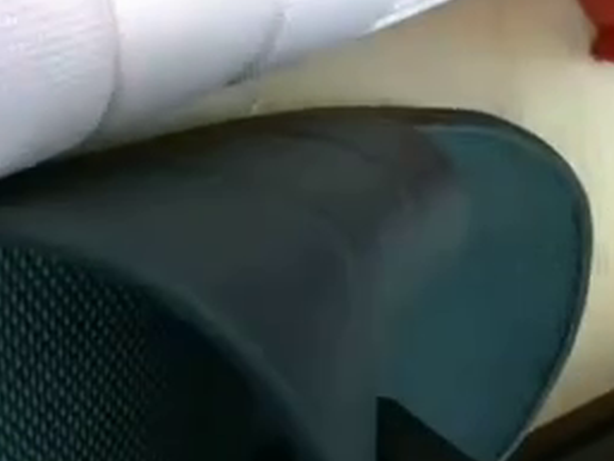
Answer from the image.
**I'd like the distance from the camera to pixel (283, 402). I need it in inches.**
2.8 inches

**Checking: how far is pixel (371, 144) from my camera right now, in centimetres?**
13.5 centimetres

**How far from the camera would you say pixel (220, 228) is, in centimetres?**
8.9 centimetres

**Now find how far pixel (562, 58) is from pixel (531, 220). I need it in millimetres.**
34 millimetres

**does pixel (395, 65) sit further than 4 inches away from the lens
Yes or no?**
yes

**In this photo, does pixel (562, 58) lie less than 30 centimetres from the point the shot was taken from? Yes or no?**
yes

